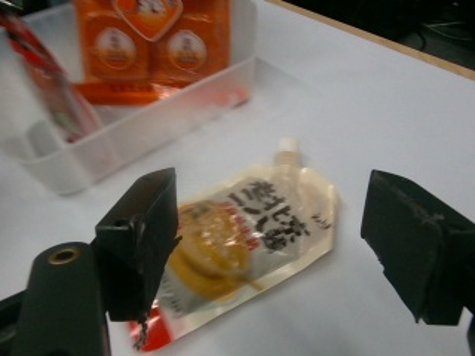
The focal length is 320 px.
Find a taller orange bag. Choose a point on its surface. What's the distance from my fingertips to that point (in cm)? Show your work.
Where the fingertips would meet: pixel (263, 202), depth ~ 11.2 cm
Taller orange bag: pixel (155, 42), depth ~ 30.4 cm
Ahead = object depth - fingertip depth = 30.4 - 11.2 = 19.2 cm
Right of the fingertips ~ -8.7 cm
Down from the fingertips ~ -13.7 cm
Total distance = sqrt(ahead**2 + right**2 + down**2) = sqrt(19.2**2 + (-8.7)**2 + (-13.7)**2) = 25.1 cm
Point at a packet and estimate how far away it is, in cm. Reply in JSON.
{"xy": [257, 226], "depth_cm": 21.6}
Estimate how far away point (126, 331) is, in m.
0.194
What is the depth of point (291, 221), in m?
0.223
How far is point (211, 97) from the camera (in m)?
0.292
